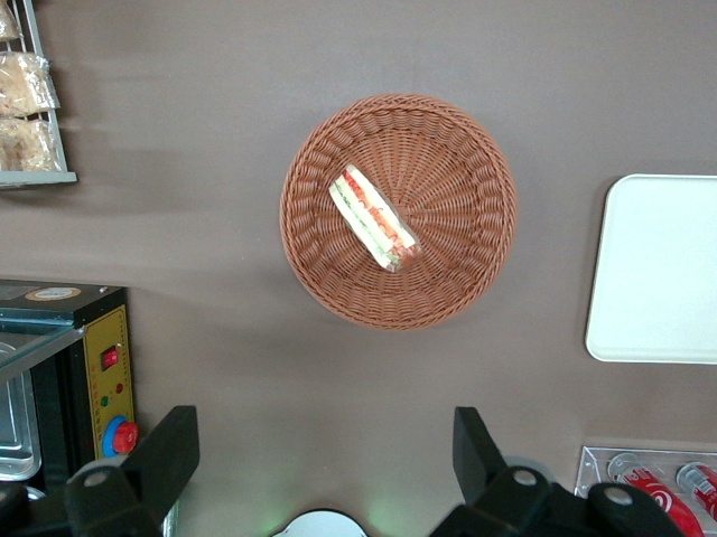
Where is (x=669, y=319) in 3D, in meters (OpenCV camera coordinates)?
(0.441, 0.065, 0.618)

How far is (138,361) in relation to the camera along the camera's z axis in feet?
2.15

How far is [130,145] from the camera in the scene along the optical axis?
0.58 metres

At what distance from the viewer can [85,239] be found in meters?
0.61

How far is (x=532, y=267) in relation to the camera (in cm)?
60.7

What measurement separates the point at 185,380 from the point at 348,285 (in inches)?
11.73

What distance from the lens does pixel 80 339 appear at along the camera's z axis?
527 millimetres

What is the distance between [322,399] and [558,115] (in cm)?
51.8

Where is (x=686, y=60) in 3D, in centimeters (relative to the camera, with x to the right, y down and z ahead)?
(40.5, -26.7, 54.1)

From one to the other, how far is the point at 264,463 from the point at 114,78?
59.7 centimetres

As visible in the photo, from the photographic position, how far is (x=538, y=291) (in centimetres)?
61.5

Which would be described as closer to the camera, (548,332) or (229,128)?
(229,128)

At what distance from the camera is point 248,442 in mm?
683

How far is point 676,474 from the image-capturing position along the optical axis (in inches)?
26.04

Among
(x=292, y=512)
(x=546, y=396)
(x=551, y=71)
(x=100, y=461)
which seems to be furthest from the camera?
(x=292, y=512)

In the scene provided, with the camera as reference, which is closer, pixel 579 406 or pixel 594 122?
pixel 594 122

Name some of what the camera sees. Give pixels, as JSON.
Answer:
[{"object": "round reddish-brown wicker basket", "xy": [398, 210]}]

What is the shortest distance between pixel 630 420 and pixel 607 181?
36.4 centimetres
